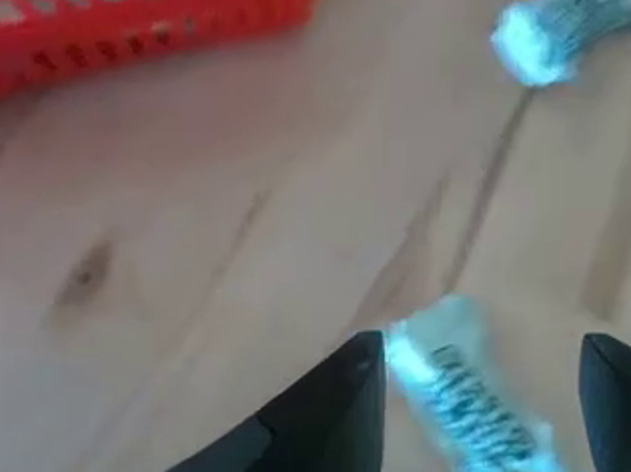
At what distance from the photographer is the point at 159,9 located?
161mm

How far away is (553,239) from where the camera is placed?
17.3cm

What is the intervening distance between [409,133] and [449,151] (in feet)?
0.041

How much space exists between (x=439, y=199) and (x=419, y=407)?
0.186 ft

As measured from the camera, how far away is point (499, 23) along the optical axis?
0.640 feet

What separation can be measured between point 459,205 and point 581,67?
62 millimetres

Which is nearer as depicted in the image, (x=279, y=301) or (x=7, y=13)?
(x=7, y=13)

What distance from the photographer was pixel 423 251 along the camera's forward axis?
0.561 feet

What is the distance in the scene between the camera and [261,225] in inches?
6.81

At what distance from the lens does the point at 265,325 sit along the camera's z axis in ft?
0.540

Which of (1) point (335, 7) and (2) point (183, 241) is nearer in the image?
(2) point (183, 241)

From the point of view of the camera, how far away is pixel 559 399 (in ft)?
0.520

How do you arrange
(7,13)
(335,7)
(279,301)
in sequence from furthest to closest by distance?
1. (335,7)
2. (279,301)
3. (7,13)

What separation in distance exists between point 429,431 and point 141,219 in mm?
90

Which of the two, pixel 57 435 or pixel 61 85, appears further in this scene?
pixel 61 85

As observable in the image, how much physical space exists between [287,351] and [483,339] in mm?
49

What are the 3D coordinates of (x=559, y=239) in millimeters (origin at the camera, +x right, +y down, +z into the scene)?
(68, 1, 173)

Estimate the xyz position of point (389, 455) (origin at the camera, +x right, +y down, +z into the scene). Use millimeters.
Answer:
(18, 53, 154)

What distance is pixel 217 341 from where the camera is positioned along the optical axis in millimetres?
163

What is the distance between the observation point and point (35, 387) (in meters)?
0.160

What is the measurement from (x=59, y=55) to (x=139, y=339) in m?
0.072

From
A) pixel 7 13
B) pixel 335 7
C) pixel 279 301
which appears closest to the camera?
pixel 7 13

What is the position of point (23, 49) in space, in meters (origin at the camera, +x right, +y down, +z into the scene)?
(-0.066, -0.043, 0.162)
